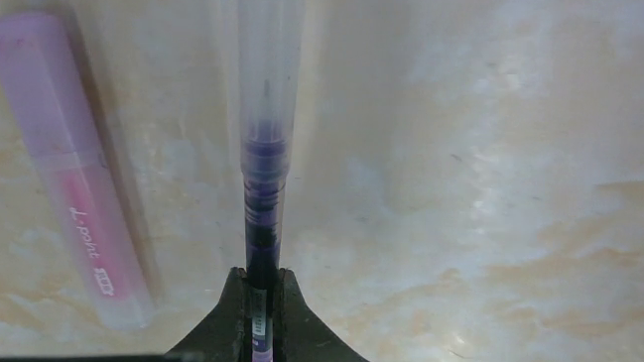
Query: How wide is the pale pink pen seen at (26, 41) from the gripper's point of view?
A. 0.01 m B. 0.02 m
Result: B.
